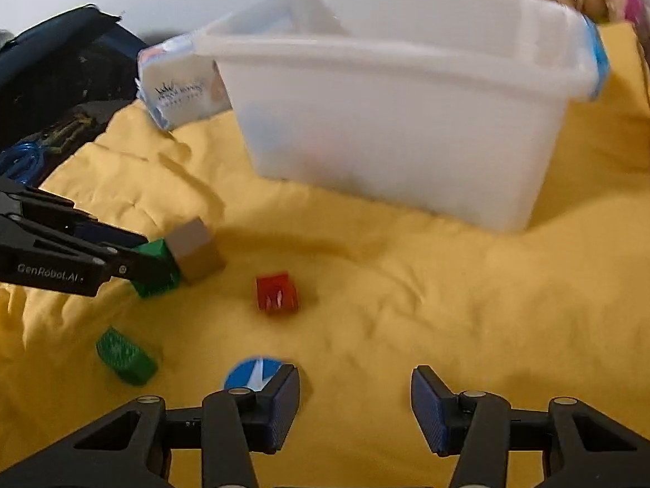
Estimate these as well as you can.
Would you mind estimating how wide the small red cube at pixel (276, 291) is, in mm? It measures about 24 mm.
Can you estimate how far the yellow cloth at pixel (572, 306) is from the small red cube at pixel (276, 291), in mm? They're about 182 mm apart.
